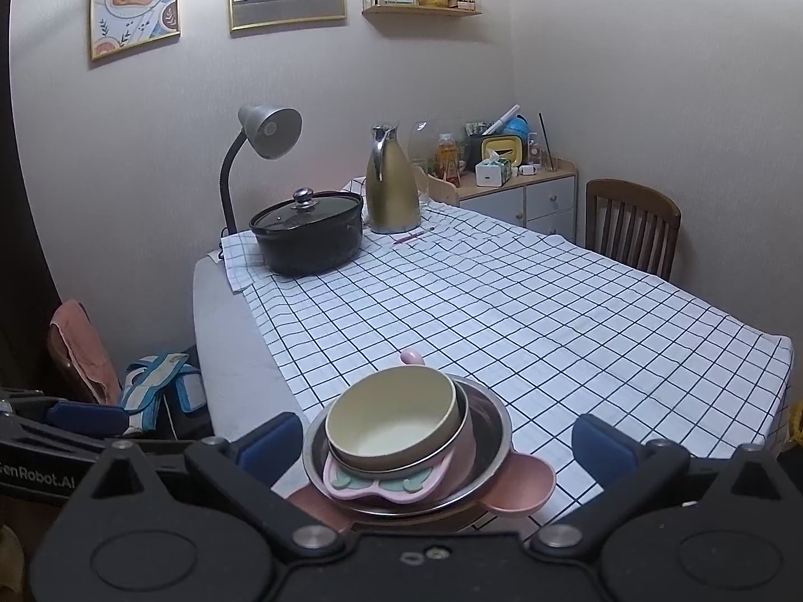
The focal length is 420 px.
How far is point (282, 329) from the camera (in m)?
0.68
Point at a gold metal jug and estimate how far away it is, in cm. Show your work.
Location: (390, 191)
Endpoints: (364, 183), (414, 175)
Size in pixels = sqrt((414 - 364)^2 + (183 - 175)^2) = 51 px
Actual size: about 12.9 cm
Distance from the camera = focal length * actual size / size in pixels = 420 * 12.9 / 51 = 106.2 cm
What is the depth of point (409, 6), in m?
1.08
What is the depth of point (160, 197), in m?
0.99
